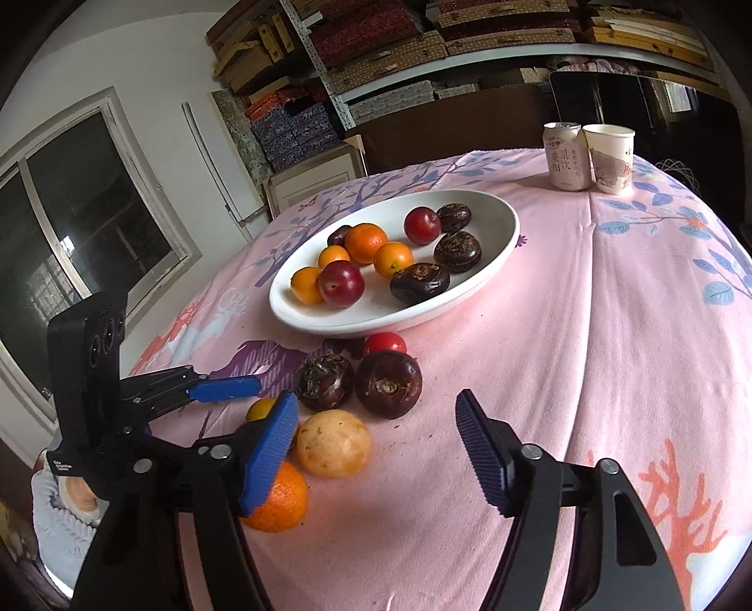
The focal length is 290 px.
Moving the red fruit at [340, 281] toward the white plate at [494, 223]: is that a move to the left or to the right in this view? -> Right
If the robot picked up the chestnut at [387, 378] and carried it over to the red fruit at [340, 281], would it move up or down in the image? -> Up
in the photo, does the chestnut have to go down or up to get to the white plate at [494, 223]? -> Up
